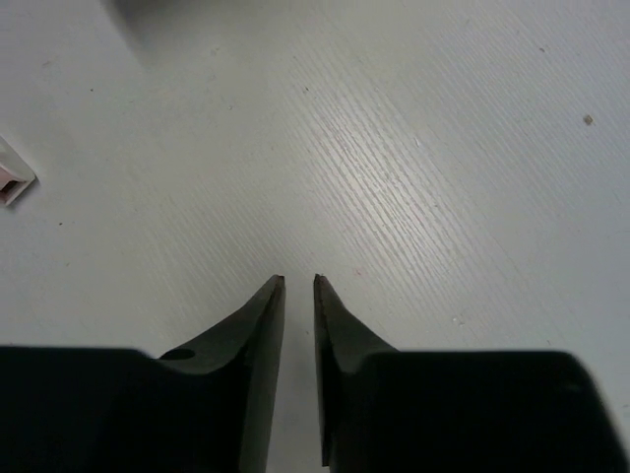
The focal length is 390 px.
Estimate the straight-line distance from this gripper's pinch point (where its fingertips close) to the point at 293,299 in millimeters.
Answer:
113

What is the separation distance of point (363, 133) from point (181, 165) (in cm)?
12.7

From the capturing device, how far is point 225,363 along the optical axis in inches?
2.66

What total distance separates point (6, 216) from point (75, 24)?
0.146 metres

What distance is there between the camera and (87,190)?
269mm

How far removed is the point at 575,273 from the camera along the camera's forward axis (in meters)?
0.250

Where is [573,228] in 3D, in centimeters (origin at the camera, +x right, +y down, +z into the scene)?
(17.0, -0.9, 25.1)

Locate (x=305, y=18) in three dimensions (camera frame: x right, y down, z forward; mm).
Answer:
(-7, -154, 263)

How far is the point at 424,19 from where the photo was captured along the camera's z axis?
25.8 cm

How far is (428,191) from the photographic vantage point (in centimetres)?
25.6

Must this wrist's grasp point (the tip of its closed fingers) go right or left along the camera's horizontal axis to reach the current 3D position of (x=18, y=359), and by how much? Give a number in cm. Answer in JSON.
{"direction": "left", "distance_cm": 2.0}

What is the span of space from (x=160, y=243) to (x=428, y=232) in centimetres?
18.2

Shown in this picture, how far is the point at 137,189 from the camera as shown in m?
0.268

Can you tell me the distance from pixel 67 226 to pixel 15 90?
10.6 cm

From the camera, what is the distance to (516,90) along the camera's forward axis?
25.4 centimetres

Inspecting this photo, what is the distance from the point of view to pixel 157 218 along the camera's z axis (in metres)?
0.266

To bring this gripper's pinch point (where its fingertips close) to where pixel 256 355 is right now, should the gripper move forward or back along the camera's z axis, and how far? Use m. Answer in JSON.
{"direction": "back", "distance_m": 0.069}

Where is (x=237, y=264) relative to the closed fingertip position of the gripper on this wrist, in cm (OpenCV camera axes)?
(-4.6, -0.2, 11.3)

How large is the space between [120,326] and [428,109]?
0.846 ft

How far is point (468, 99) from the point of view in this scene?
0.256 m

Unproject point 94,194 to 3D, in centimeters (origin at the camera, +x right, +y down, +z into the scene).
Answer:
(-15.6, -3.4, 26.9)

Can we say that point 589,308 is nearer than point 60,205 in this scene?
Yes

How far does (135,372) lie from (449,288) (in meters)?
0.245
